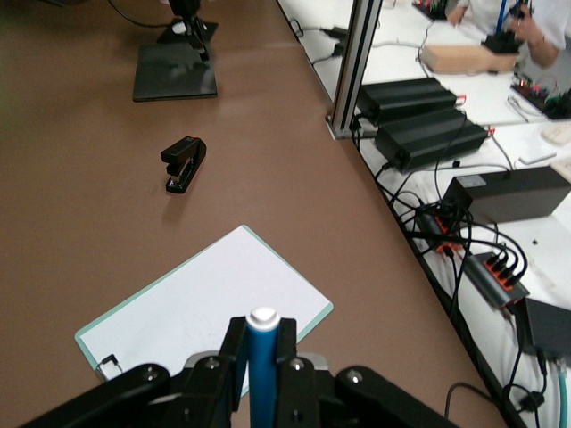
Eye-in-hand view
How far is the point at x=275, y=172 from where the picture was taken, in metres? 0.74 metres
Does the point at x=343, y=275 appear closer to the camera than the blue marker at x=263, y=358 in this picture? no
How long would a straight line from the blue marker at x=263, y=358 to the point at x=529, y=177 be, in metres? 0.73 metres
